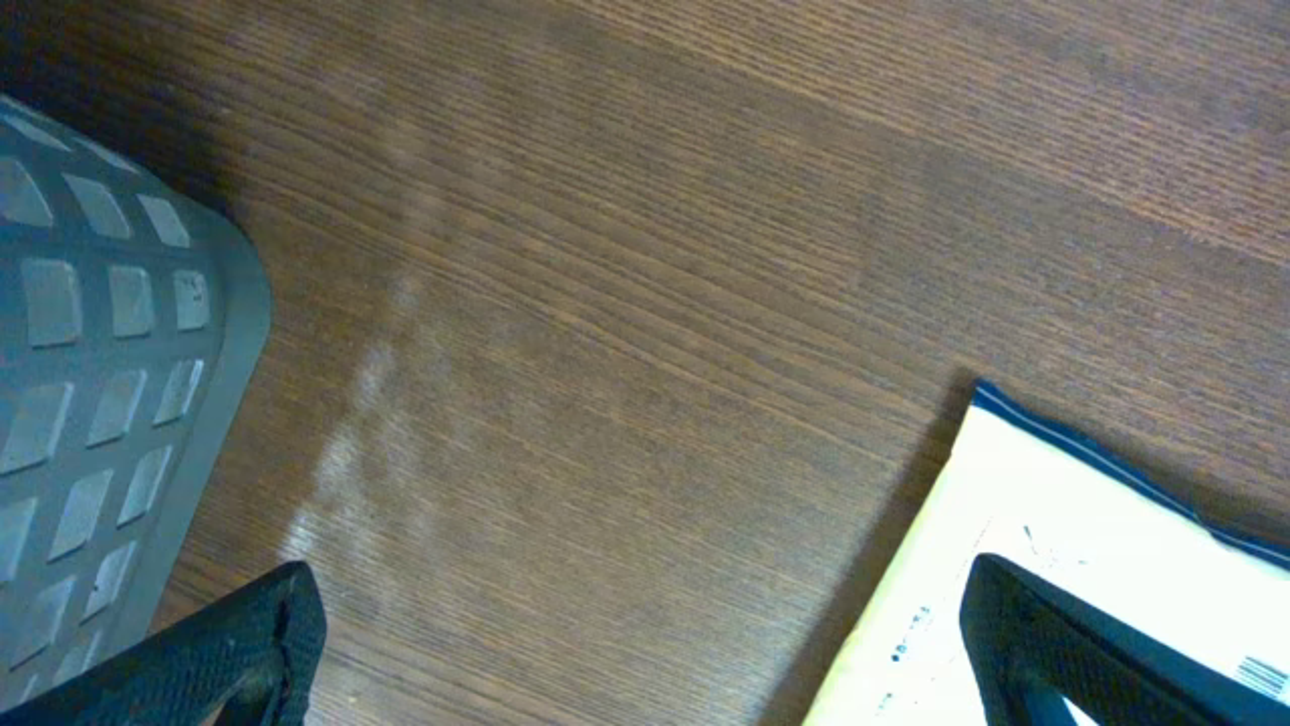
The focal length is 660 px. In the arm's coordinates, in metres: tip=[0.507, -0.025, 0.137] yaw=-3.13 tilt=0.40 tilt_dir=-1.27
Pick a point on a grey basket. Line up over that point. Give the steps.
Grey basket: at (132, 275)
Going straight down, the gripper lands at: (690, 428)
Error right in the picture ≈ -0.147 m
Error up in the picture ≈ 0.050 m
Picture right, in the arm's axes = (cos(yaw), sin(yaw)) = (cos(-3.13), sin(-3.13)) = (-1.000, -0.012)
Picture up, in the arm's axes = (-sin(yaw), cos(yaw)) = (0.012, -1.000)
Move = error right * picture right + error up * picture up = -0.147 * (-1.000, -0.012) + 0.050 * (0.012, -1.000) = (0.148, -0.048) m
New position = tip + move = (0.507, -0.025) + (0.148, -0.048) = (0.655, -0.073) m
Length of the move = sqrt(0.148^2 + (-0.048)^2) = 0.156 m
Lined up already (within 0.02 m)? 0.156 >= 0.02, so no
